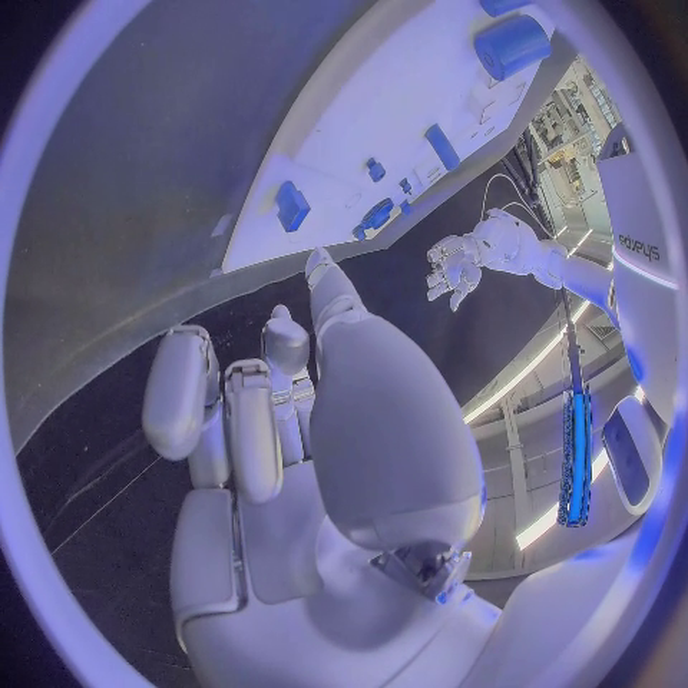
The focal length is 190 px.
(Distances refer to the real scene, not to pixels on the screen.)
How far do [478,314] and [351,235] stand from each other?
1157 millimetres

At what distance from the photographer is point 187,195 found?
7.8 cm

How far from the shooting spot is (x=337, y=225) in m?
0.267

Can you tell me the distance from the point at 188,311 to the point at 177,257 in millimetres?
93

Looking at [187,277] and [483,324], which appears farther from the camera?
[483,324]

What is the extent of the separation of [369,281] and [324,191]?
3.178ft

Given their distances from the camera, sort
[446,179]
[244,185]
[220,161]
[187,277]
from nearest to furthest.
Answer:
[220,161] → [244,185] → [187,277] → [446,179]

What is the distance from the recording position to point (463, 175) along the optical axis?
39.6 centimetres

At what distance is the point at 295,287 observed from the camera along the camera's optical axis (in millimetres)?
877

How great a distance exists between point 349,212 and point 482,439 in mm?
3027

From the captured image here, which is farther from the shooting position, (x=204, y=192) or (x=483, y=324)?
(x=483, y=324)

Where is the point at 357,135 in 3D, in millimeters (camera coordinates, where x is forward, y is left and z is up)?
(100, -13, 111)

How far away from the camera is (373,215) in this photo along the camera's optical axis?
0.928 feet

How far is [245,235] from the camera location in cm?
14.6

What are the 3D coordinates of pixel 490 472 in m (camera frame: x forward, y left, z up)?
(1.892, -2.064, -1.388)

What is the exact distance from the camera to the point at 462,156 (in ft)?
0.824

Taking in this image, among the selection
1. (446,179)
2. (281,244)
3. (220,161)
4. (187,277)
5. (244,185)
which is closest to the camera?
(220,161)

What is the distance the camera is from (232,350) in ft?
2.314

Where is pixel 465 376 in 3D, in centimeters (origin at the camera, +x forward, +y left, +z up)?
(121.4, -92.4, -18.9)

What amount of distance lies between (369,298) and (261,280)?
0.917 m

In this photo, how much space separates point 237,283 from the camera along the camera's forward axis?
0.219 metres

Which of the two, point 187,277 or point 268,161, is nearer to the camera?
point 268,161

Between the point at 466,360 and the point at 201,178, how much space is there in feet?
4.869
